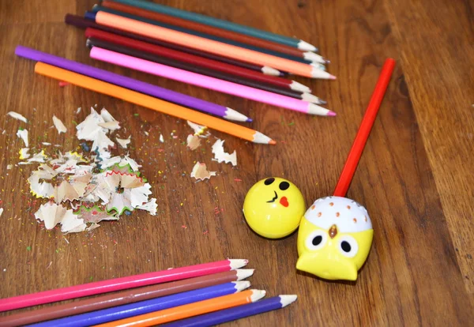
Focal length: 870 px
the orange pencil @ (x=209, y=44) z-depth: 58.7 cm
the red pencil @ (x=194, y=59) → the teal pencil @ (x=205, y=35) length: 2.4 cm
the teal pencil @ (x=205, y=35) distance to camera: 59.9 cm
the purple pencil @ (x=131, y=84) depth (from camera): 57.8 cm
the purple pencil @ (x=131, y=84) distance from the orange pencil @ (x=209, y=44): 5.9 cm
